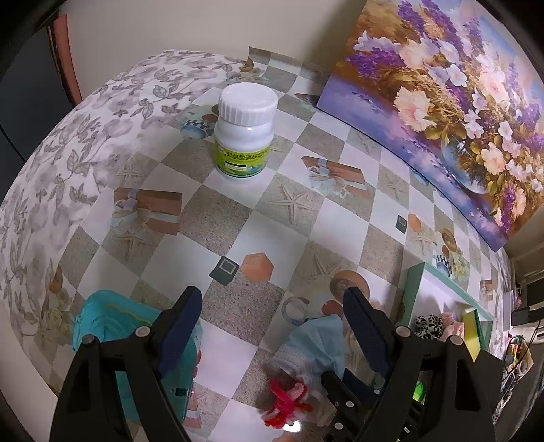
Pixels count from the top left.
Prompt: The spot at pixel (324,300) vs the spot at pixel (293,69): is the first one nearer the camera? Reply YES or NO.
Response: YES

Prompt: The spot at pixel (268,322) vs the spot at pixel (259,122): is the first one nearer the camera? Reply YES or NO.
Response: NO

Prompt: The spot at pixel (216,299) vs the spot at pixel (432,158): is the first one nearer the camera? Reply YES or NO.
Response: YES

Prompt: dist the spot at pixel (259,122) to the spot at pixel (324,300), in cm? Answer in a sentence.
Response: Between the spot at pixel (259,122) and the spot at pixel (324,300), the distance is 18.0 cm.

